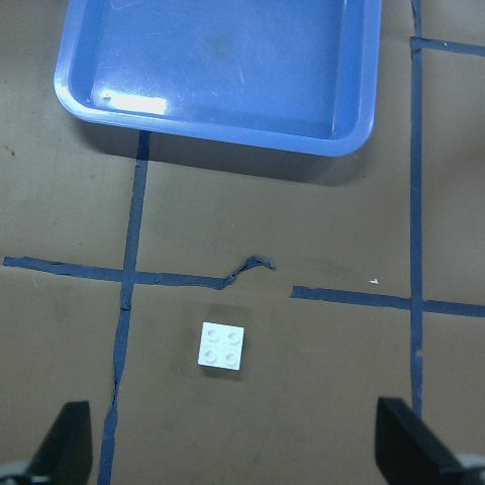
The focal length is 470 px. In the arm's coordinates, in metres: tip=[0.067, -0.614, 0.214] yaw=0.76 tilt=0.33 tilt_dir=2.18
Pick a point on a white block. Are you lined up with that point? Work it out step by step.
White block: pixel (221, 341)
Going straight down, the gripper lands at: (200, 378)
Offset right in the image ≈ 0.016 m
Offset up in the image ≈ 0.029 m
Image right, in the arm's axes = (cos(yaw), sin(yaw)) = (cos(0.76), sin(0.76)) = (0.725, 0.689)
Image up, in the arm's axes = (-sin(yaw), cos(yaw)) = (-0.689, 0.725)
Move = offset right × image right + offset up × image up = 0.016 × (0.725, 0.689) + 0.029 × (-0.689, 0.725) = (-0.008, 0.032) m
Target = tip + move = (0.067, -0.614) + (-0.008, 0.032) = (0.059, -0.582) m
Distance to move = √((-0.008)² + 0.032²) = 0.033 m
Lined up (within 0.02 m)? 0.033 ≥ 0.02, so no
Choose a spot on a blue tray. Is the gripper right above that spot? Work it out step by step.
Blue tray: pixel (262, 73)
Going straight down, the gripper lands at: (200, 378)
Offset right in the image ≈ 0.059 m
Offset up in the image ≈ 0.264 m
Image right, in the arm's axes = (cos(yaw), sin(yaw)) = (cos(0.76), sin(0.76)) = (0.725, 0.689)
Image up, in the arm's axes = (-sin(yaw), cos(yaw)) = (-0.689, 0.725)
Move = offset right × image right + offset up × image up = 0.059 × (0.725, 0.689) + 0.264 × (-0.689, 0.725) = (-0.139, 0.232) m
Target = tip + move = (0.067, -0.614) + (-0.139, 0.232) = (-0.072, -0.382) m
Distance to move = √((-0.139)² + 0.232²) = 0.270 m
Lined up (within 0.02 m)? 0.270 ≥ 0.02, so no
